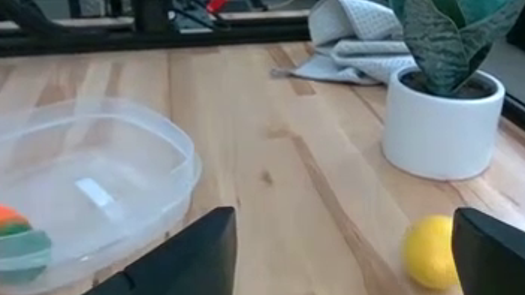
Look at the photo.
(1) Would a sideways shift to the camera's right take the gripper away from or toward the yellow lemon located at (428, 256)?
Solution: toward
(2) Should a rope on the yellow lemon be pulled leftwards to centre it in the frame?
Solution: yes
